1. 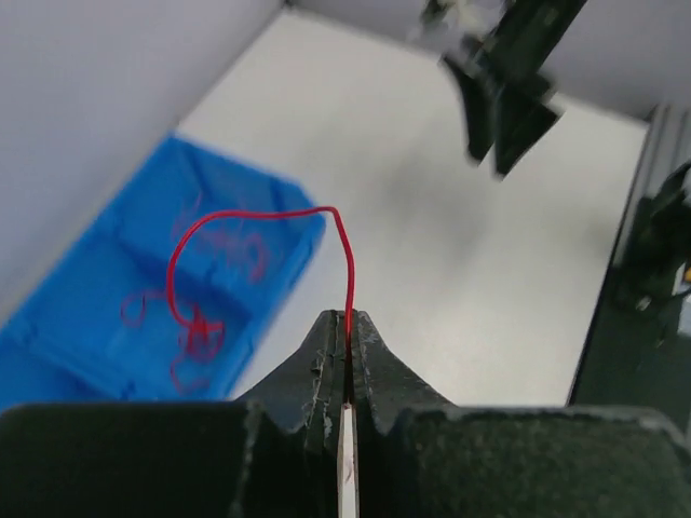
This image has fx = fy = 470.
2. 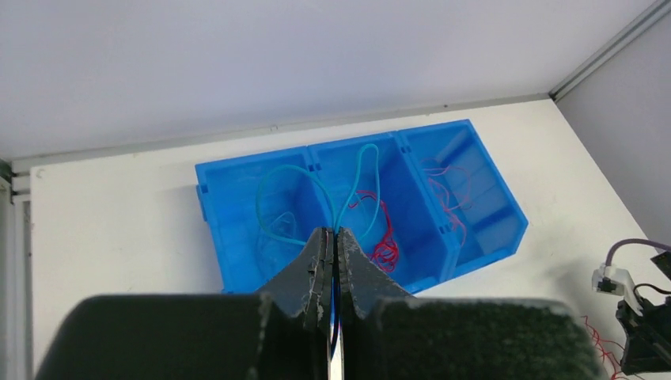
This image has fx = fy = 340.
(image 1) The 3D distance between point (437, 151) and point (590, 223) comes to 25 centimeters.
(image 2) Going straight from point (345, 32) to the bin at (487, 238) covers 42 centimeters.
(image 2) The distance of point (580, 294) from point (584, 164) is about 33 centimeters.
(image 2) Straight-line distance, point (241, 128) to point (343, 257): 55 centimeters.
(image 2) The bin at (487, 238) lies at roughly 60 centimeters from the camera.
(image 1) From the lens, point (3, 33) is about 51 centimeters away.
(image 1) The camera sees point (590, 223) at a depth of 68 centimeters.
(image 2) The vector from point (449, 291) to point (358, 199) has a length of 22 centimeters.
